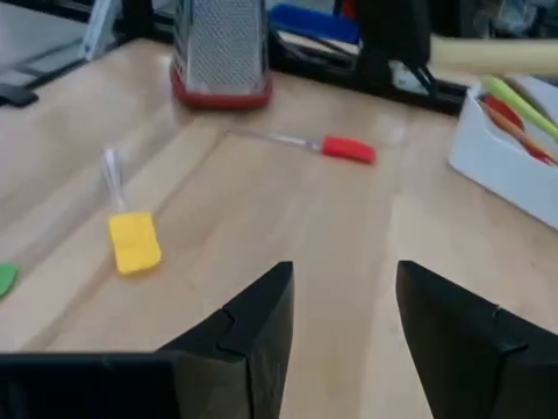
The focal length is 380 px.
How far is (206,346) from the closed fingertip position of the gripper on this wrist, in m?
0.056

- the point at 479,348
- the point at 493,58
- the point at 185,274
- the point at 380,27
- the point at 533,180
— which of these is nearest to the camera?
the point at 479,348

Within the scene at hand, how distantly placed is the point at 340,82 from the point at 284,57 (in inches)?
3.40

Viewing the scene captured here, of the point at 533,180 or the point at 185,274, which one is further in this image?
the point at 533,180

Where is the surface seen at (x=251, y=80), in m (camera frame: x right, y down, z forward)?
(-0.031, -0.149, 0.442)

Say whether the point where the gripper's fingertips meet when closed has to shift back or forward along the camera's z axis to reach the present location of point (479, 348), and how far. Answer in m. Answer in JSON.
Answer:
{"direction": "back", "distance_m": 0.046}

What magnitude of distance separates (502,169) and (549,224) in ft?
0.227

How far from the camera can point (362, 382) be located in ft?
0.750

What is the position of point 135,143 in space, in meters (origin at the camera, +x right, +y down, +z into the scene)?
(-0.144, -0.066, 0.393)

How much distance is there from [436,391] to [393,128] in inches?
16.90

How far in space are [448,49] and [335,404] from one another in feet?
0.651

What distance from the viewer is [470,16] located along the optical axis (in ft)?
0.564

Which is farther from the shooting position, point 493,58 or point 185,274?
point 185,274

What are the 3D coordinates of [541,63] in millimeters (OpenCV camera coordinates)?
(110, -61, 149)

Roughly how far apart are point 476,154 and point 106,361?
41.1 centimetres

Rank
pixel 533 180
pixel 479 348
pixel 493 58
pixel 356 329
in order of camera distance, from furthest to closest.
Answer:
pixel 533 180 > pixel 356 329 > pixel 493 58 > pixel 479 348

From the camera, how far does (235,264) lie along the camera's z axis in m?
0.289

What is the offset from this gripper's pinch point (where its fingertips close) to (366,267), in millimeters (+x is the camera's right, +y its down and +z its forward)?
(51, 26, 189)

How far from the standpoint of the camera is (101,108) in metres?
0.436

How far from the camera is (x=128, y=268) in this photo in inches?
10.79

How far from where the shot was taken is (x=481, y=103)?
39.1cm

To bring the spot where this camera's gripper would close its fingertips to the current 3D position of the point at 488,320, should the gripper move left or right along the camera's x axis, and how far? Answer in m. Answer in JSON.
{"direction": "right", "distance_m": 0.020}

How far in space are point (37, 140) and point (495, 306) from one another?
42.5cm

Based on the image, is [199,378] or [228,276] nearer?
[199,378]

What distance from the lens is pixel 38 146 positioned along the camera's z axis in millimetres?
376

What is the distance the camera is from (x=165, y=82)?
0.499m

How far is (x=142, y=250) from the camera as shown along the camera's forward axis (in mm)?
286
